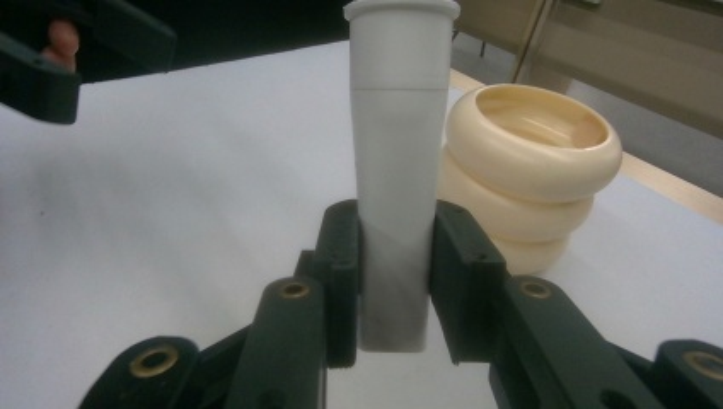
Q1. Between the surface at (123, 297) and the surface at (607, 254), how far is it? (Unit: millimetres)
A1. Around 334 millimeters.

Q2. Along the viewing direction, how far away is the surface at (171, 106)? (Unit: millimetres)
A2. Estimated at 376 millimeters.

Q3. what is distance of the surface at (23, 162) to the camera
(Unit: millimetres)
A3. Approximately 290 millimeters.

Q4. Can you measure the surface at (38, 261) to the surface at (171, 106)? (Unit: millimetres)
A4. Around 203 millimeters, point to point.

Q5. camera to the surface at (607, 254) distance pls
(Unit: millimetres)
A5. About 282 millimeters from the camera.

Q6. Tell me the distance between the camera and the surface at (38, 261). (Unit: millimetres)
A6. Its depth is about 225 millimeters.

Q7. What's the front-to-back distance from the surface at (123, 297) to the surface at (601, 50), relative to the camera? (Unit: millimetres)
A7. That's about 1162 millimeters.

